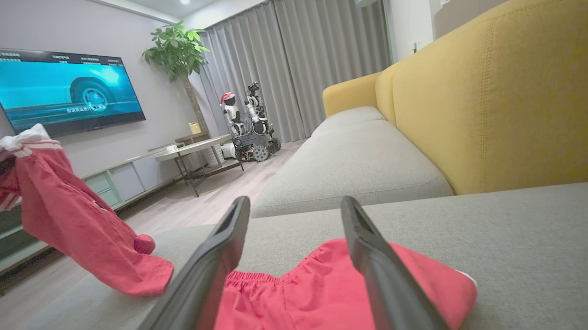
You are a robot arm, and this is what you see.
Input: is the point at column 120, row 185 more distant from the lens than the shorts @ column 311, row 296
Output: yes
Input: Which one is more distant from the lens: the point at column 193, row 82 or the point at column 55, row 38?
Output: the point at column 193, row 82
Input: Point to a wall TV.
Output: column 62, row 90
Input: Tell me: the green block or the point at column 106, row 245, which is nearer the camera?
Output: not in this picture
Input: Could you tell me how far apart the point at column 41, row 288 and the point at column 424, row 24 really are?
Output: 2.95m
